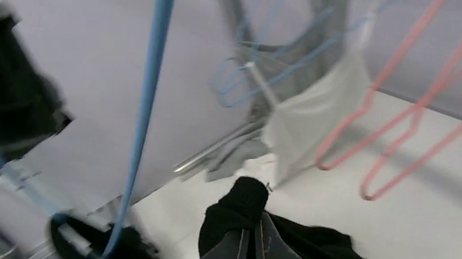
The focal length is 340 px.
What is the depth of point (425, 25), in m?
0.716
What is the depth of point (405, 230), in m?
0.603
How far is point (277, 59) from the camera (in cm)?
61.2
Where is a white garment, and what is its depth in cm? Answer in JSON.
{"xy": [300, 122], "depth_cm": 62.7}
